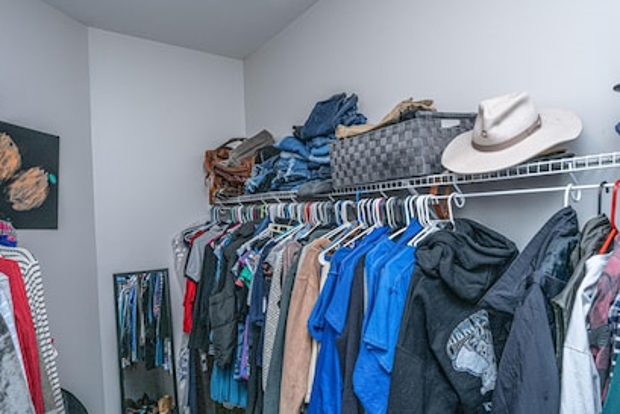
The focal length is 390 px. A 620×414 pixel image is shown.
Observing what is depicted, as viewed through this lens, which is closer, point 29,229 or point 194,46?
point 29,229

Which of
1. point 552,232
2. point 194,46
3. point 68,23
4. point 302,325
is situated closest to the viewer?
point 552,232

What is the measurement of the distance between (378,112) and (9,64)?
170cm

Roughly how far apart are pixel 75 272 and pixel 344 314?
5.28 ft

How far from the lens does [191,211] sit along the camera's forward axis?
8.49ft

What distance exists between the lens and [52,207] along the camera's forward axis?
6.45ft

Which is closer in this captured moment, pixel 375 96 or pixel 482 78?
pixel 482 78

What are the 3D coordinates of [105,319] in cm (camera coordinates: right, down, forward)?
(-119, 65, 223)

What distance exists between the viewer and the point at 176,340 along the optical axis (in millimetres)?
2467

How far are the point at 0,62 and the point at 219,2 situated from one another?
1055 millimetres

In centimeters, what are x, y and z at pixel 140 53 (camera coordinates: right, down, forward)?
(-105, -94, 244)

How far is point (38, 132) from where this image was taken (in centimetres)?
191

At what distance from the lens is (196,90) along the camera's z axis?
265 cm

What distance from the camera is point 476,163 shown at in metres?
1.08

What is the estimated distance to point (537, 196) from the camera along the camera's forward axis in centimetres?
123

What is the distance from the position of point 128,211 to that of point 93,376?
3.12 feet

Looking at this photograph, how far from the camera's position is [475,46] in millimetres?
1398

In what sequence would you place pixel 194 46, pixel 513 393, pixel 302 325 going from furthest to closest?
pixel 194 46
pixel 302 325
pixel 513 393

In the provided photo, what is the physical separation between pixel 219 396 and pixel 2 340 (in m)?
1.17

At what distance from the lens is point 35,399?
1.01 meters

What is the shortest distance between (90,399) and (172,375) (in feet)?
1.46

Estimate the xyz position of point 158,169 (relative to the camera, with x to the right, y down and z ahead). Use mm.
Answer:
(-962, -236, 2474)

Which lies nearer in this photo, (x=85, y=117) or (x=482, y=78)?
(x=482, y=78)
